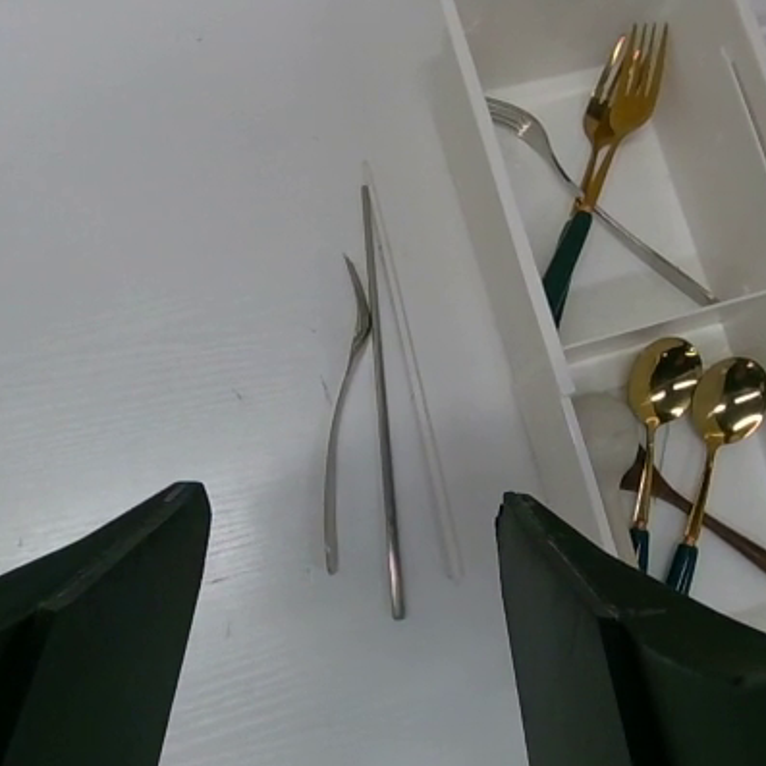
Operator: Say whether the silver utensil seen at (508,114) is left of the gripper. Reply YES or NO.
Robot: NO
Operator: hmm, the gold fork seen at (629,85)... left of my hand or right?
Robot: right
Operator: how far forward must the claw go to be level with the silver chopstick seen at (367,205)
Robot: 273 mm
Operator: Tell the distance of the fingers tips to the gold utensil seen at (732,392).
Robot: 300 mm
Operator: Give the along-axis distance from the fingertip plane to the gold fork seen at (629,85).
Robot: 323 mm
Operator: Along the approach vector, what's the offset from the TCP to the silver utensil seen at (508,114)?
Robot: 317 mm
